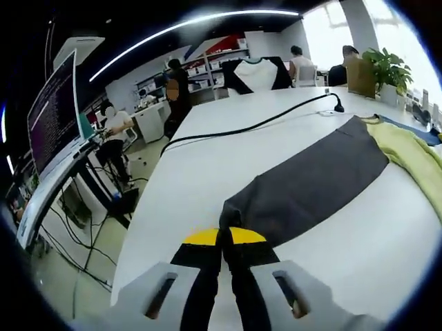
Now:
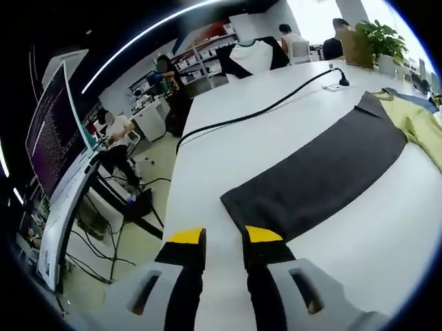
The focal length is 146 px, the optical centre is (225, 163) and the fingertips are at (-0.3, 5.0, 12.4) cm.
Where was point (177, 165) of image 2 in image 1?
[158, 168]
